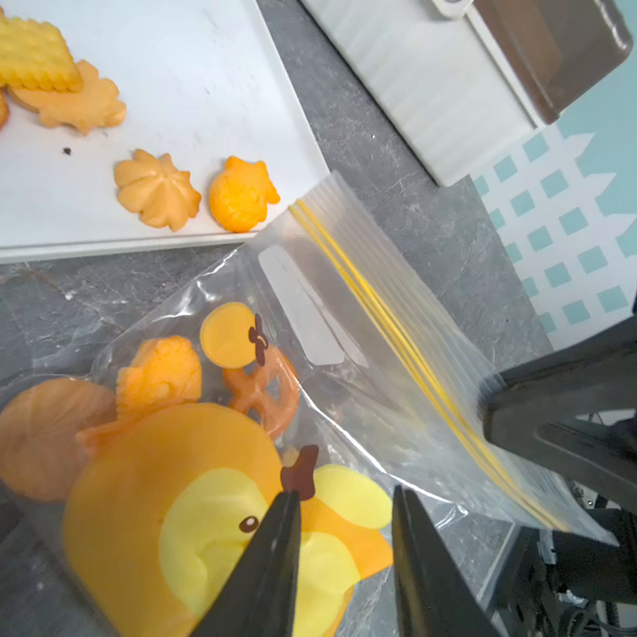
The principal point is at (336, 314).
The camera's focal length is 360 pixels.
Question: Using camera axes x right, y up, z backward, what displacement in m would take the gripper's fingertips to the flower-shaped cookie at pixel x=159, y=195?
Answer: (-0.096, 0.106, -0.091)

